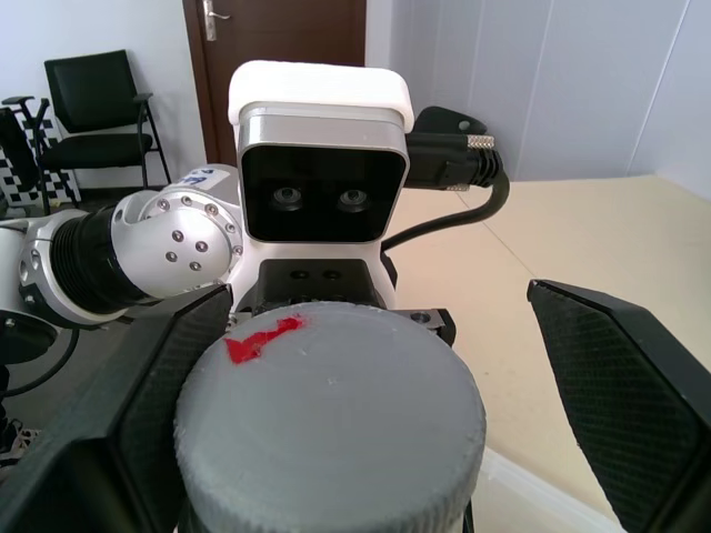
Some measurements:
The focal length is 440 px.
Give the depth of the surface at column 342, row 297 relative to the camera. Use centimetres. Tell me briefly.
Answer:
Around 12.5 centimetres.
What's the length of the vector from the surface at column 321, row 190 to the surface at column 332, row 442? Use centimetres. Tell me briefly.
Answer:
7.3 centimetres or so.
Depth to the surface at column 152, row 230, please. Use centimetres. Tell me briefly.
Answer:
Around 21.5 centimetres.
